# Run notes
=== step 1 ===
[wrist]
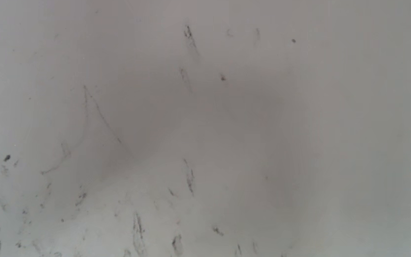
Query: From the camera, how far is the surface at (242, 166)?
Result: It's about 5.0 inches away.
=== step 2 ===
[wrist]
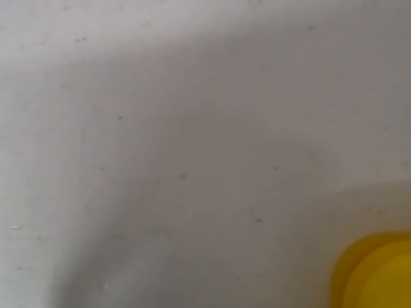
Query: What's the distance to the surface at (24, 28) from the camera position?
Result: Somewhere near 3.8 inches.
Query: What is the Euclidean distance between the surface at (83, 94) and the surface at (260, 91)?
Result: About 1.8 inches, straight-line.
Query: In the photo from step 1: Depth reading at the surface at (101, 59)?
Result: I'd estimate 5.3 inches.
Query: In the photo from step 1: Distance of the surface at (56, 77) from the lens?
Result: I'd say 5.3 inches.
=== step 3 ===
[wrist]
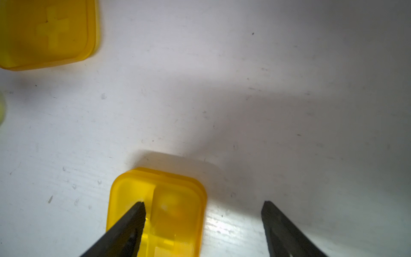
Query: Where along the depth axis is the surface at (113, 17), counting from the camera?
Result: Roughly 4.6 inches from the viewpoint.
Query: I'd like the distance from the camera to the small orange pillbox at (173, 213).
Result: About 3.9 inches from the camera.
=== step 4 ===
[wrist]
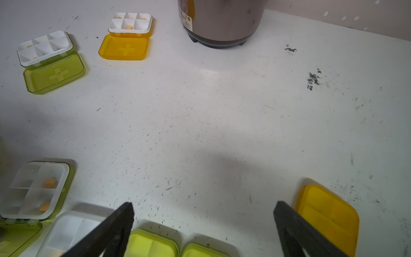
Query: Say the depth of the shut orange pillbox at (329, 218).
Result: Roughly 7.5 inches from the viewpoint.
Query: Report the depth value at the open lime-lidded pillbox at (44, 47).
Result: I'd estimate 11.7 inches.
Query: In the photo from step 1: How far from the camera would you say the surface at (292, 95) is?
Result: It's 5.0 inches away.
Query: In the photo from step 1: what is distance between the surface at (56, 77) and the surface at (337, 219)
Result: About 4.8 inches, straight-line.
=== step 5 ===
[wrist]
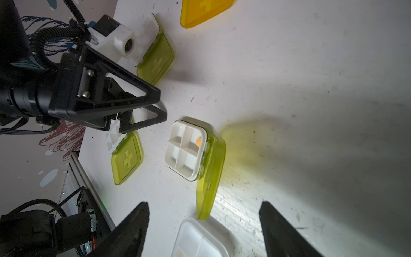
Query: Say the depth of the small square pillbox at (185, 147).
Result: That's 8.4 inches.
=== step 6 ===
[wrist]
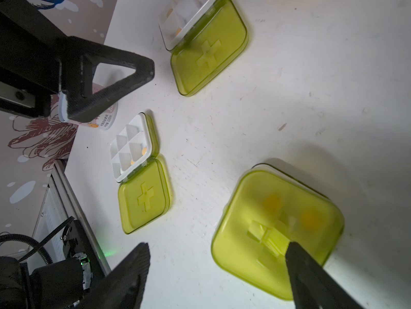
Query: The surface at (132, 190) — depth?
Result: Close to 10.4 inches.
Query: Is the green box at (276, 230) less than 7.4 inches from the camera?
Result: Yep.
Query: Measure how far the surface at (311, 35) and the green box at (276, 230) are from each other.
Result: Approximately 5.9 inches.
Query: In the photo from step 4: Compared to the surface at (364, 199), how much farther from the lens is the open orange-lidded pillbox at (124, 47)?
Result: That's about 4.2 inches.
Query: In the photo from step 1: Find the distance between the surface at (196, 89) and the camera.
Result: Estimated at 5.1 inches.
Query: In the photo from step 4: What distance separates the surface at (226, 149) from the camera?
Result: 9.6 inches, roughly.
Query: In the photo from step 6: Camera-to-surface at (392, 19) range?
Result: Estimated at 4.3 inches.
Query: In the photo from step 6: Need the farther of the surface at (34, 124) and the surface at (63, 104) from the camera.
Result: It would be the surface at (34, 124).
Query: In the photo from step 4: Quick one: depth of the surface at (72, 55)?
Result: Roughly 12.2 inches.
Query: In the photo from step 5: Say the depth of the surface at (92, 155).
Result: I'd estimate 16.7 inches.
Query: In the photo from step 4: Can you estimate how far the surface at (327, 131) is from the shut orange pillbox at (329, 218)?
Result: 5.6 inches or so.
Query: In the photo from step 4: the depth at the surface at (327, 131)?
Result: I'd estimate 10.4 inches.
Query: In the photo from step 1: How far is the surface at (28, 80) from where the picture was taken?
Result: The depth is 5.4 inches.
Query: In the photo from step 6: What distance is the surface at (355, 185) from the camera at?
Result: That's 4.4 inches.
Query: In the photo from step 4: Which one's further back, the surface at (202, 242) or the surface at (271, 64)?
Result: The surface at (271, 64) is further away.
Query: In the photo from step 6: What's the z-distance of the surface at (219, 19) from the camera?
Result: I'd say 7.8 inches.
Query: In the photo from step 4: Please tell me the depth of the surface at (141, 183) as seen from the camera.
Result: The camera is 8.5 inches from the surface at (141, 183).
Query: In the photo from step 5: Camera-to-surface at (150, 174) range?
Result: It's about 10.3 inches away.
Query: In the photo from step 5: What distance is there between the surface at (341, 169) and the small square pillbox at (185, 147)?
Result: Looks like 6.7 inches.
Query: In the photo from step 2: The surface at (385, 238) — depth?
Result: It's about 4.1 inches away.
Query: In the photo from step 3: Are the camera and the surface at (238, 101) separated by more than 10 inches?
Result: Nope.
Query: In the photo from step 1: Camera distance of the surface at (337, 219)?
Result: 4.9 inches.
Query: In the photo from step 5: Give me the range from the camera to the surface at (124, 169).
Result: It's roughly 12.1 inches from the lens.
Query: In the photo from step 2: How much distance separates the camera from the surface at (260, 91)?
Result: Around 4.0 inches.
